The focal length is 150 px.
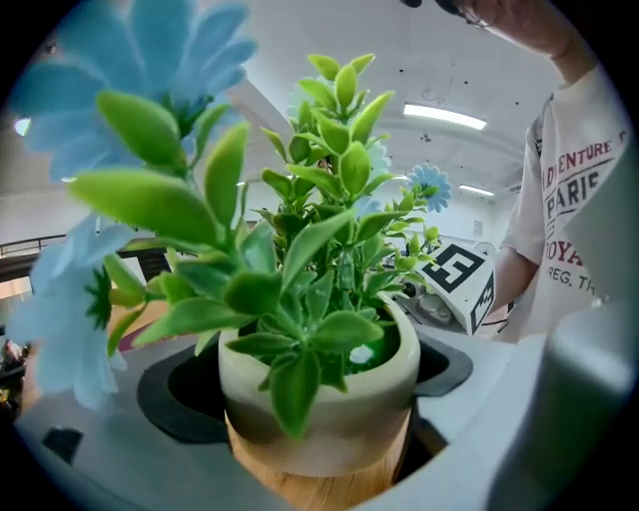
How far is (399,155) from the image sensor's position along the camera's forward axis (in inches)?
125.58

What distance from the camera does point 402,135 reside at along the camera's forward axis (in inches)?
94.88

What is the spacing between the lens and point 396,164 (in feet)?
11.844

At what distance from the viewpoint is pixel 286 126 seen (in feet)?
3.944

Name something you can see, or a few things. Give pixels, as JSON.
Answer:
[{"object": "white ceiling", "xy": [300, 25]}]

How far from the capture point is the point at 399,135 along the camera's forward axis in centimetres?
243.8

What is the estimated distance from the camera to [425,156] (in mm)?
2913

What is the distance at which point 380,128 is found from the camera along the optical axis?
2368 mm
